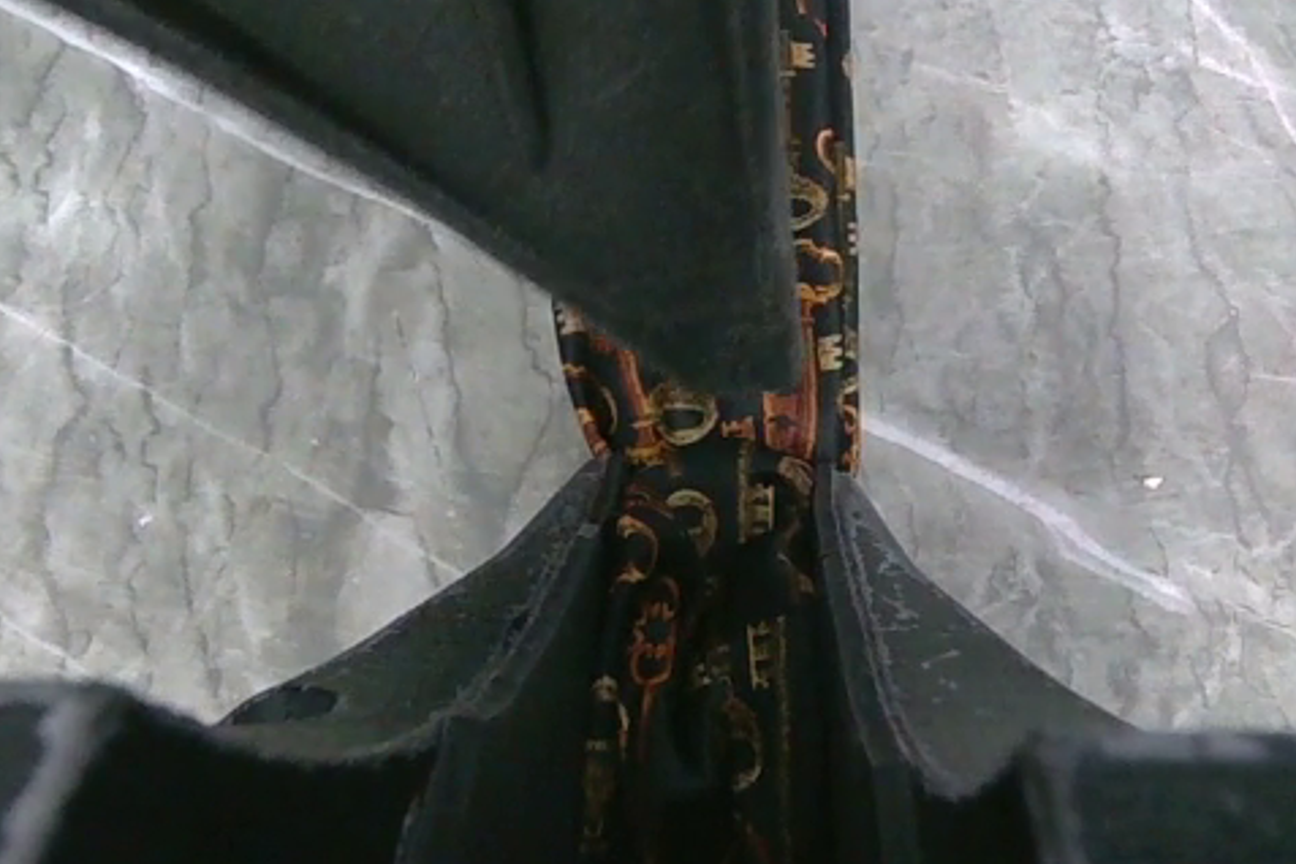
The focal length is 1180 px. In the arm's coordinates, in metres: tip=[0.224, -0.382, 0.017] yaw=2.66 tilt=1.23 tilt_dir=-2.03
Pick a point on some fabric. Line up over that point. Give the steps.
Fabric: pixel (705, 832)
Spot straight below the gripper: (728, 495)
Gap right in the picture ≈ 0.000 m
Gap up in the picture ≈ -0.038 m
Picture right, in the arm's axes = (cos(yaw), sin(yaw)) = (cos(2.66), sin(2.66)) = (-0.886, 0.463)
Picture up, in the arm's axes = (-sin(yaw), cos(yaw)) = (-0.463, -0.886)
Move = gap right * picture right + gap up * picture up = 0.000 * (-0.886, 0.463) + (-0.038) * (-0.463, -0.886) = (0.018, 0.034) m
Target = tip + move = (0.224, -0.382) + (0.018, 0.034) = (0.242, -0.348) m
Distance to move = sqrt(0.018^2 + 0.034^2) = 0.038 m
Lined up already (within 0.02 m)? 0.038 >= 0.02, so no
